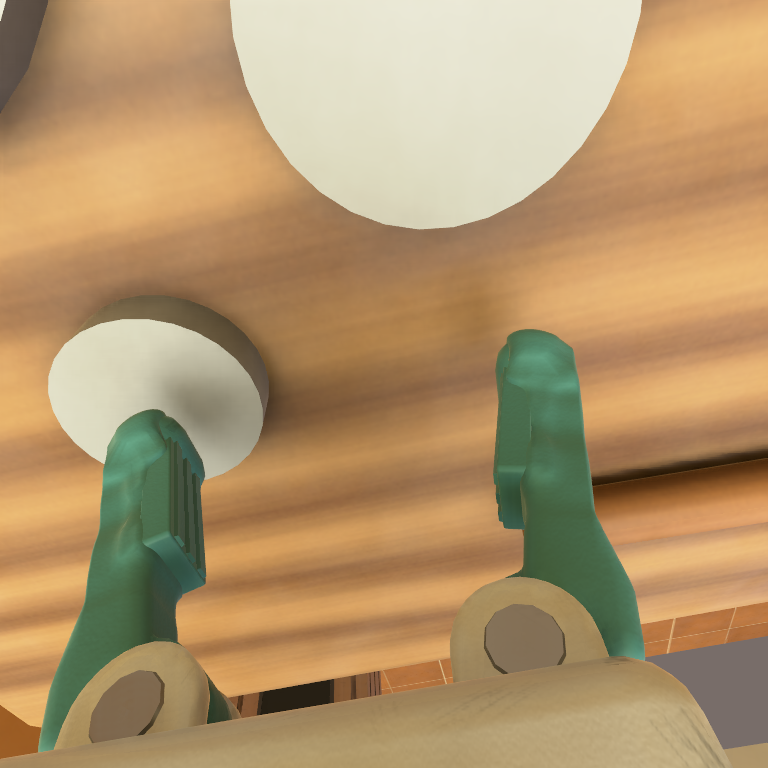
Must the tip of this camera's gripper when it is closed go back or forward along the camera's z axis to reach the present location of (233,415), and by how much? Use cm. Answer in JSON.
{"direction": "forward", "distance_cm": 2.0}

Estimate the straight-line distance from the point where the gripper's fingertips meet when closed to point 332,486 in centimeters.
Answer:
6.6

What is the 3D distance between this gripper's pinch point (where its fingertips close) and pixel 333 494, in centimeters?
7.0

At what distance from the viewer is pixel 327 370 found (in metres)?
0.153

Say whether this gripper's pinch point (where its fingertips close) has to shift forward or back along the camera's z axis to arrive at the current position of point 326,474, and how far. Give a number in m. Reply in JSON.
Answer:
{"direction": "forward", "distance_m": 0.055}

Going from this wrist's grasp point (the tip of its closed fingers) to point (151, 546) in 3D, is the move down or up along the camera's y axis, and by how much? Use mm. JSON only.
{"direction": "down", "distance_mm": 23}

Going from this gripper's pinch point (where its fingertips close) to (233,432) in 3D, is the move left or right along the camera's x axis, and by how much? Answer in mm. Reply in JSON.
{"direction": "left", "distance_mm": 33}

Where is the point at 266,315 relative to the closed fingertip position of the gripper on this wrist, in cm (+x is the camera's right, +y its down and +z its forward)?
(-2.3, -2.4, 1.9)

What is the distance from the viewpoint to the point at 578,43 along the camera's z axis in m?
0.098

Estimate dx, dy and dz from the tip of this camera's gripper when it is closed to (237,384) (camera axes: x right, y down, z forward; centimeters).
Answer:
(-3.0, -0.5, 1.5)

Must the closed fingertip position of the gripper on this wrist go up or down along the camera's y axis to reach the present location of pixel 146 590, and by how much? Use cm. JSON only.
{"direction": "down", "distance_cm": 2.8}

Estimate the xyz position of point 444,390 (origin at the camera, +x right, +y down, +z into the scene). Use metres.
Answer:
(0.019, 0.002, 0.160)

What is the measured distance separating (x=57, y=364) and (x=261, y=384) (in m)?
0.051

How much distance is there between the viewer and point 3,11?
0.089m

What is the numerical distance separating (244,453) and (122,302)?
5.3 centimetres

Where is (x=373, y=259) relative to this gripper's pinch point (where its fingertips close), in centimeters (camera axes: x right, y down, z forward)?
(0.7, -3.8, 1.2)

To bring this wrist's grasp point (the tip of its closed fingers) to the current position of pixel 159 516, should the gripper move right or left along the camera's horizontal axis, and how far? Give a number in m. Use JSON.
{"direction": "left", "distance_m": 0.031}

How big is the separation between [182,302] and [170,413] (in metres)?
0.031

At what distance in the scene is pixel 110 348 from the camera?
0.129 meters

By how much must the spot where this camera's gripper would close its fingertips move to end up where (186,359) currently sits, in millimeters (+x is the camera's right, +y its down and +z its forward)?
(-41, -12, 9)
